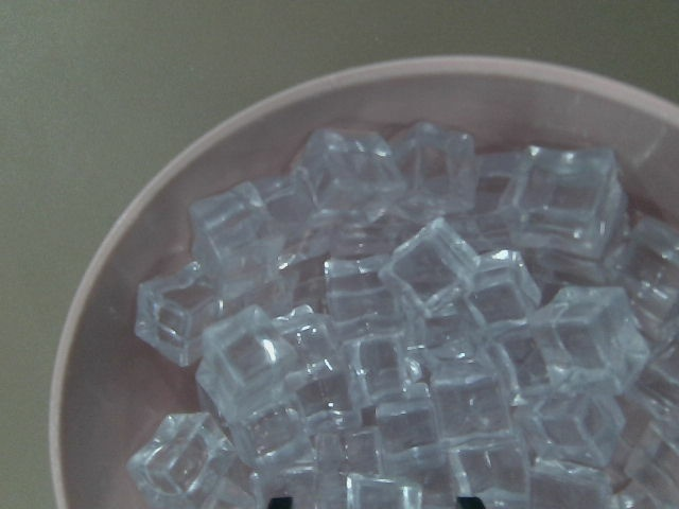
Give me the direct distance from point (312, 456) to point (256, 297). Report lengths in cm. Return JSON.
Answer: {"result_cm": 5.7}
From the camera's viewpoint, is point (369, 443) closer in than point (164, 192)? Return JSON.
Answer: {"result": false}
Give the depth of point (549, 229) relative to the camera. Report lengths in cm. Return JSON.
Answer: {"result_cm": 13.5}
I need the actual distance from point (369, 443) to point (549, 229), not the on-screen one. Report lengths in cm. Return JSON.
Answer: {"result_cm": 9.0}
